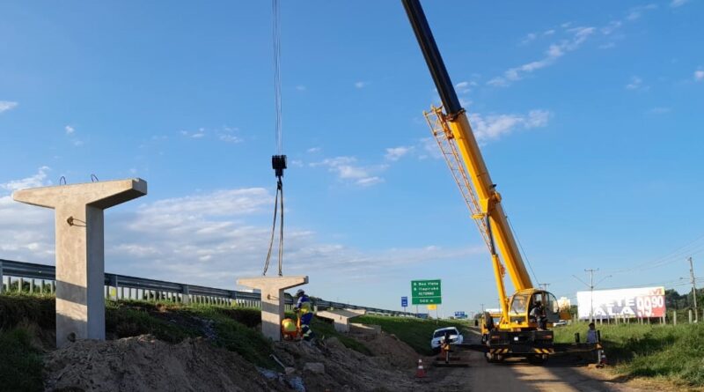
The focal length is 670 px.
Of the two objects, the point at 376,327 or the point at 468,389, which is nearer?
the point at 468,389

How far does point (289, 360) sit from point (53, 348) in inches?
300

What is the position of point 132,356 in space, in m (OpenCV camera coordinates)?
(-3.35, 2.44, 10.23)

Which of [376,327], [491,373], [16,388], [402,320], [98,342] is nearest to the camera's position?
[16,388]

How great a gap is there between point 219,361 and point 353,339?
772 inches

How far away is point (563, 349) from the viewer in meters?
26.5

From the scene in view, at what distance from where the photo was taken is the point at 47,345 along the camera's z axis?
453 inches

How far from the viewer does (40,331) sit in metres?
12.1

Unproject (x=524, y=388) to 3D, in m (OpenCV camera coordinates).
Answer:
(4.97, 5.57, 19.39)

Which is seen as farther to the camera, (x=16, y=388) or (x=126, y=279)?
(x=126, y=279)

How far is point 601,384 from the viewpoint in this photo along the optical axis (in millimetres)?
20672

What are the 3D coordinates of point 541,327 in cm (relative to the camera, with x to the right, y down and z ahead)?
(755, 522, 2670)

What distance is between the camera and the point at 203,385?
11.1m

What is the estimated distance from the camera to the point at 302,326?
2183 cm

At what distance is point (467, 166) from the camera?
27047mm

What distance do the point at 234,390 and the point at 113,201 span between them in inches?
153

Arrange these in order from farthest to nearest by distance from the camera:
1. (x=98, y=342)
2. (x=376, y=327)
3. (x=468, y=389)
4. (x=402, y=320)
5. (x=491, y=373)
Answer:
(x=402, y=320) → (x=376, y=327) → (x=491, y=373) → (x=468, y=389) → (x=98, y=342)

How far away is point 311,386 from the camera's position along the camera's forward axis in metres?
15.8

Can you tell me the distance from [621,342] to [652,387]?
11.1 meters

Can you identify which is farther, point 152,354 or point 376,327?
point 376,327

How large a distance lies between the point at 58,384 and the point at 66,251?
3.11m

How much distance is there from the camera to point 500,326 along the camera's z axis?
27.8 meters

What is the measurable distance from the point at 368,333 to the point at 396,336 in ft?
22.3
